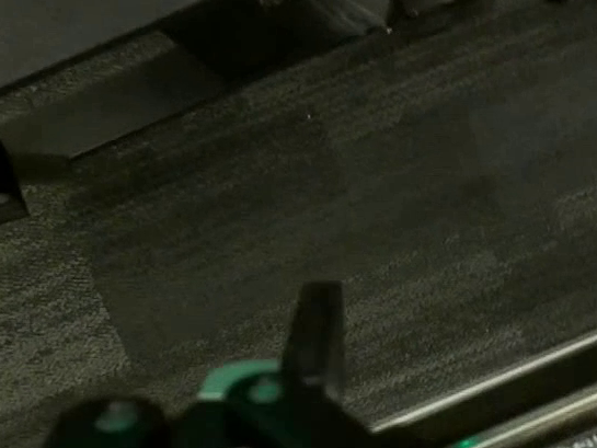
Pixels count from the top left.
camera distance difference pixel 434,284 vs pixel 188,420 (cm) ... 100
measured depth of pixel 137,256 (cm) ... 115
3D dist pixel 252,253 to pixel 173,330 (cm) ... 15
pixel 434,284 / pixel 186,87 distance (cm) ... 42
pixel 137,256–pixel 188,420 distance (cm) ... 105
pixel 173,330 depth estimate (cm) ... 115
pixel 252,253 observed depth (cm) ... 114
